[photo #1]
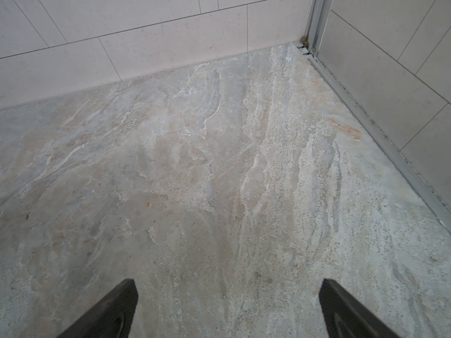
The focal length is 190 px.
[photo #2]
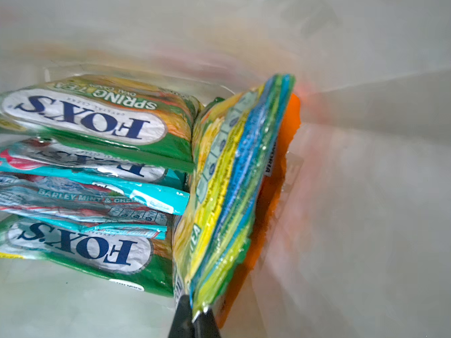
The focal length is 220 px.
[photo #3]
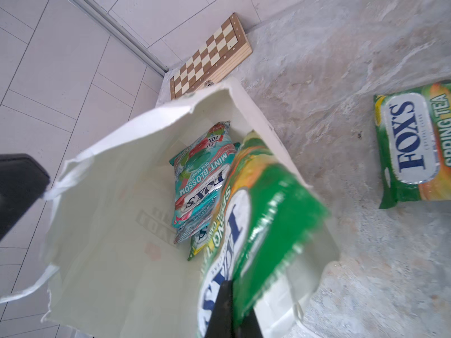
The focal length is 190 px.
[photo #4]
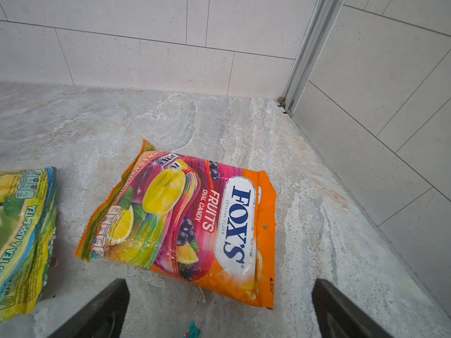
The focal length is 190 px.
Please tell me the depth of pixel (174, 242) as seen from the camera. Its depth is about 0.15m.
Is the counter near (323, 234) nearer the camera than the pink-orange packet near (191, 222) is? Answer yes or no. No
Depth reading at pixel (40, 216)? Roughly 0.15m.
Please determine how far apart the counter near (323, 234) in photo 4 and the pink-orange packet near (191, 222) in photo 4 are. 0.15m or so.
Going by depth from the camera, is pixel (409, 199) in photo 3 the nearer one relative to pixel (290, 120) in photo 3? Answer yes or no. Yes
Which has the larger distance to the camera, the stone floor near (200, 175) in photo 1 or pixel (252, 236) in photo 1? Farther: the stone floor near (200, 175) in photo 1
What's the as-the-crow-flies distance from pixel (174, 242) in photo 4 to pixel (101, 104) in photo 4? Estimated: 0.28m.
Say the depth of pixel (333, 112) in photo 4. The camera is 0.38m from pixel (333, 112) in photo 4.
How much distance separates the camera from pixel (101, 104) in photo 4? Approximately 0.31m.
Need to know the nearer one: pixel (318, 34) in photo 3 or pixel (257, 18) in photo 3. Looks like pixel (318, 34) in photo 3.
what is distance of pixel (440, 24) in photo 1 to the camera It's roughly 0.25m from the lens.
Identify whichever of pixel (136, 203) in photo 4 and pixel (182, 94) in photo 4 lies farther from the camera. The more distant is pixel (182, 94) in photo 4.
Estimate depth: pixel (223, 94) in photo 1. The depth is 0.37m.
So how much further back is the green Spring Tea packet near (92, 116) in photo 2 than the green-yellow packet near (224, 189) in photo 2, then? About 0.04m.
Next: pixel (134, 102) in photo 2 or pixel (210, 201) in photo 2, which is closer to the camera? Looks like pixel (210, 201) in photo 2.
